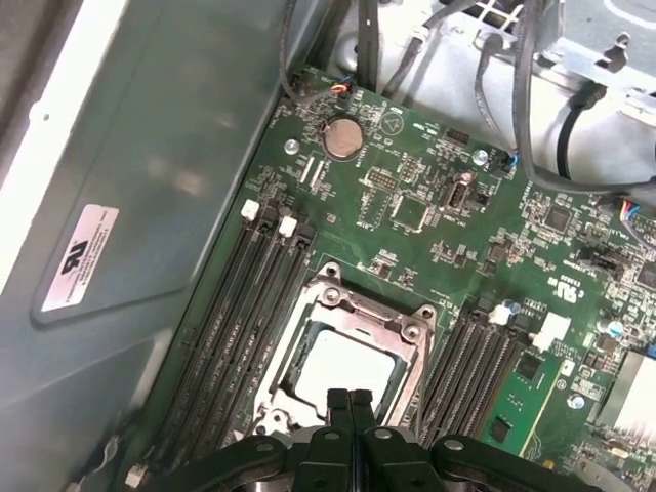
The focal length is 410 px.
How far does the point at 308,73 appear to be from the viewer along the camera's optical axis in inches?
8.57

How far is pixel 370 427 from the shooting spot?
12.1 centimetres

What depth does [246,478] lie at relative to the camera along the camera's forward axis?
97 mm

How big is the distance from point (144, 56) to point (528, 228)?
0.645 feet

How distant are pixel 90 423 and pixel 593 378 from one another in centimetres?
24.9

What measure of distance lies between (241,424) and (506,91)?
0.777 ft

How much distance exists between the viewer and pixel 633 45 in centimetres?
13.5

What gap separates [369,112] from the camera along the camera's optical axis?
218 mm

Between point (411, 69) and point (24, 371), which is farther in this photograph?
point (411, 69)

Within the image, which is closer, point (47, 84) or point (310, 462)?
point (47, 84)

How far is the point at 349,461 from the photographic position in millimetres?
96

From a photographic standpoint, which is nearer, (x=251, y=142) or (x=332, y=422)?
(x=332, y=422)

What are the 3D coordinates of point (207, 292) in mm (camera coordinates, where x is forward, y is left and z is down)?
(219, 63, 23)

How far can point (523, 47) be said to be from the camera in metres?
0.151

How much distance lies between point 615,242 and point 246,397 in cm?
21.5

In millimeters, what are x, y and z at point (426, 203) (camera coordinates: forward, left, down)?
(217, -54, -25)

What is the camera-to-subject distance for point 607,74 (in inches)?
5.54

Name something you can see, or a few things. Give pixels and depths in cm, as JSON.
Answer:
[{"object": "grey case wall", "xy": [153, 153], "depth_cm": 12.3}]
